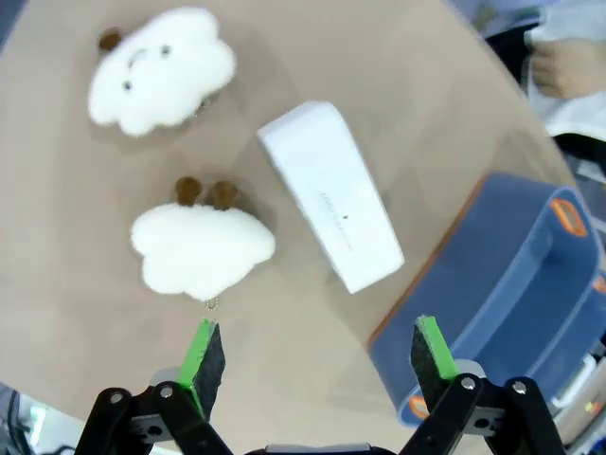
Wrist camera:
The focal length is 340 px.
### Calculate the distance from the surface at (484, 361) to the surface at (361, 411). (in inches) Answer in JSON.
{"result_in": 7.2}

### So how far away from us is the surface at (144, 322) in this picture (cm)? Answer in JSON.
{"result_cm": 28.2}

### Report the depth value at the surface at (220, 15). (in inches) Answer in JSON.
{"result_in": 8.3}

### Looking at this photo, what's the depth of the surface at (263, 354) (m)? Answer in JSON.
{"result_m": 0.328}

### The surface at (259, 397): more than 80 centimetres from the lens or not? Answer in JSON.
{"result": false}

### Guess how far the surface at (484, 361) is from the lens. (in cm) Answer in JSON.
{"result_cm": 40.3}

